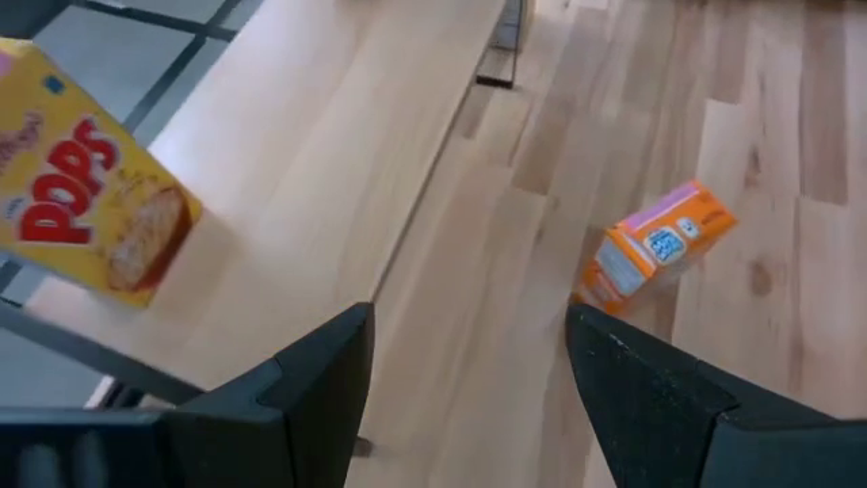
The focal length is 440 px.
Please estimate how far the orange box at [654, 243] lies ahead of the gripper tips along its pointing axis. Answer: 6 in
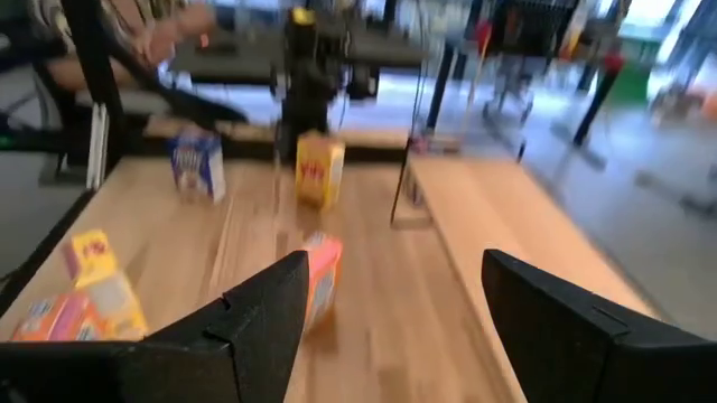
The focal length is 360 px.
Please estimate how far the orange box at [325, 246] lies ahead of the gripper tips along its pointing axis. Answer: 11 in
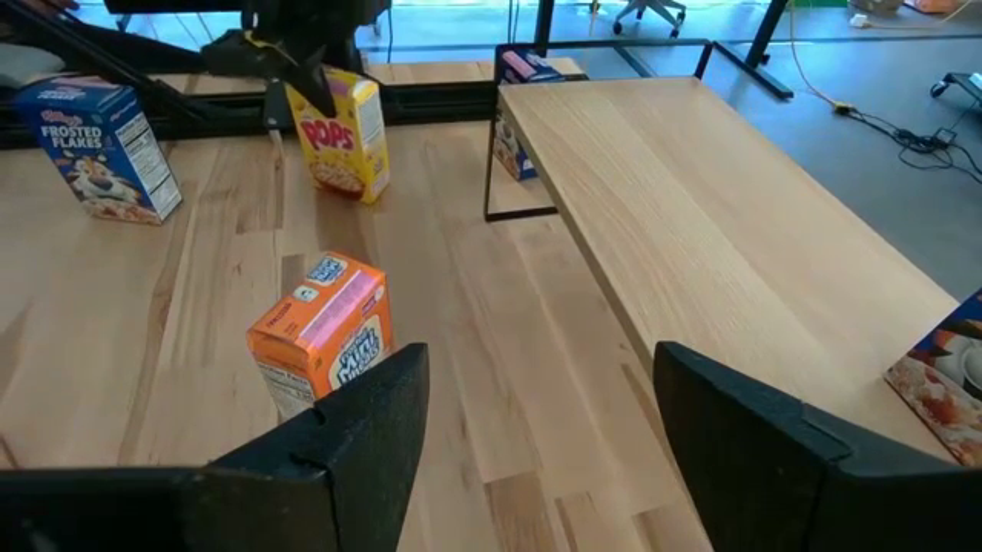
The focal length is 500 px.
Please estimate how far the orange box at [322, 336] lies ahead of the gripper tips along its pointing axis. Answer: 5 in
